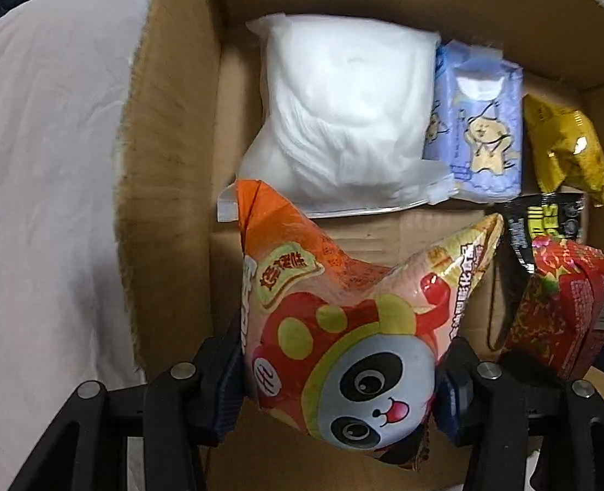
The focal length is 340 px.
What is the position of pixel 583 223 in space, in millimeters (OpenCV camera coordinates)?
(254, -14, 226)

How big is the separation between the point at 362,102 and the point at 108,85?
0.17 meters

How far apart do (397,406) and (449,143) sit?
6.07 inches

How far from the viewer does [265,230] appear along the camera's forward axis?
9.5 centimetres

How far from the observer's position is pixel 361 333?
7.3 centimetres

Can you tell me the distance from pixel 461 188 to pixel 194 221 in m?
0.15

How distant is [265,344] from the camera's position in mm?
83

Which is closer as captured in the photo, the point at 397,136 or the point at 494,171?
the point at 397,136

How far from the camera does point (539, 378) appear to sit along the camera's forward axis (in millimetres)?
113

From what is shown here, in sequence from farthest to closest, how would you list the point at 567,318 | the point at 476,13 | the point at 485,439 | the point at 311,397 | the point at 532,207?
the point at 532,207 > the point at 476,13 > the point at 567,318 > the point at 311,397 > the point at 485,439

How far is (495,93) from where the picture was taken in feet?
0.58

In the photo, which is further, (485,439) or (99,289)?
(99,289)

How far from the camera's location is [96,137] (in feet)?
0.60

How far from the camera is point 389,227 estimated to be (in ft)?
0.69

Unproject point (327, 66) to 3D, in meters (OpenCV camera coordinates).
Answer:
(0.011, -0.080, 0.136)

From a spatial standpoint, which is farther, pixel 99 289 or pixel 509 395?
pixel 99 289

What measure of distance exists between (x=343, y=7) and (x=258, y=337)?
0.18 meters

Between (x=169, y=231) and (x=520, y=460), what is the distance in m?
0.14

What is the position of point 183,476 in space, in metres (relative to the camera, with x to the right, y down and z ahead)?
(-0.023, 0.044, 0.050)

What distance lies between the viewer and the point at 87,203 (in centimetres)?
18.9

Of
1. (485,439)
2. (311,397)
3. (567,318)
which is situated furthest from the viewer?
(567,318)

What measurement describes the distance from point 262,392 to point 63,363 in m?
0.21

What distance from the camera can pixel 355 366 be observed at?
0.242 ft
